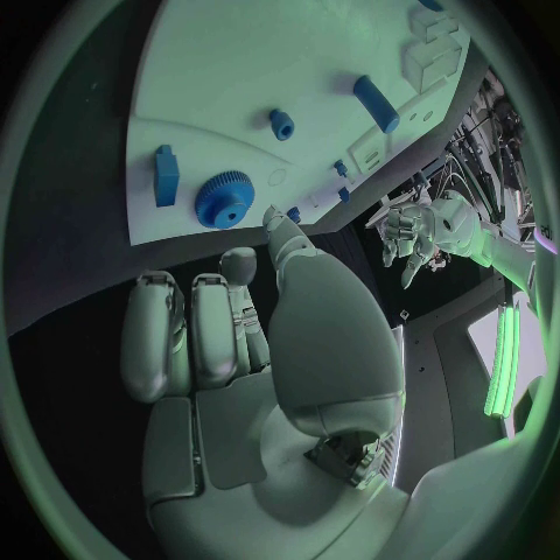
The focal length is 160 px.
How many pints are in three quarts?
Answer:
Six pints
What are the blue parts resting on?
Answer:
A pale board
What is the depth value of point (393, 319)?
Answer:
It's 268.6 centimeters away.
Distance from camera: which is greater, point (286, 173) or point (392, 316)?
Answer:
Looks like point (392, 316).
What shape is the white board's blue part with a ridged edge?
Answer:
It is round, like a thick disc with teeth around its rim.
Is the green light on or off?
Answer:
The green light is on, glowing brightly.
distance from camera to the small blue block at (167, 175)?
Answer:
Its depth is about 6.4 centimeters.
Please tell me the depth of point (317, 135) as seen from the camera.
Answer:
About 12.0 centimeters from the camera.
